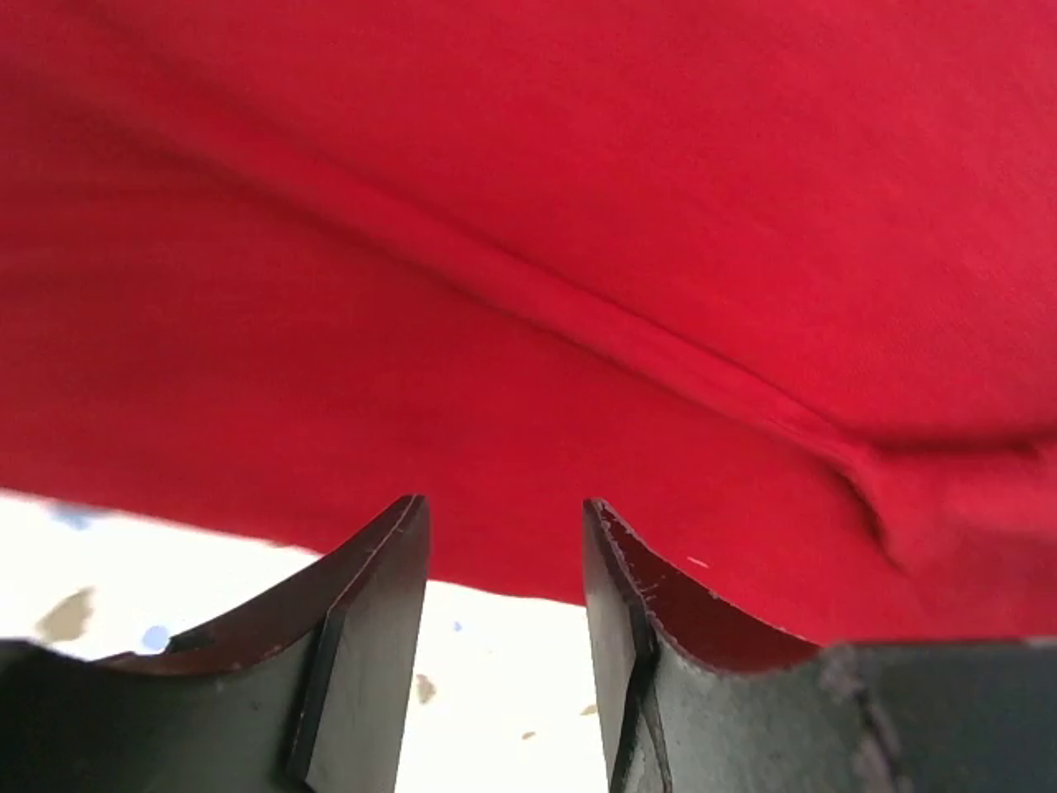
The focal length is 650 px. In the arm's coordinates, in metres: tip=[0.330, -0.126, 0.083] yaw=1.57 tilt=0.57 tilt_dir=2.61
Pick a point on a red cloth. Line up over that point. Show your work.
Red cloth: pixel (529, 248)
Going straight down, the gripper lands at: (445, 405)
Error right in the image ≈ 0.028 m
Error up in the image ≈ 0.049 m
Image right, in the arm's axes = (cos(yaw), sin(yaw)) = (cos(1.57), sin(1.57)) = (0.001, 1.000)
Image up, in the arm's axes = (-sin(yaw), cos(yaw)) = (-1.000, 0.001)
Move = error right · image right + error up · image up = 0.028 · (0.001, 1.000) + 0.049 · (-1.000, 0.001) = (-0.049, 0.028) m
New position = tip + move = (0.330, -0.126) + (-0.049, 0.028) = (0.281, -0.098) m
Distance to move = √((-0.049)² + 0.028²) = 0.056 m
Already lined up (within 0.02 m)? 0.056 ≥ 0.02, so no
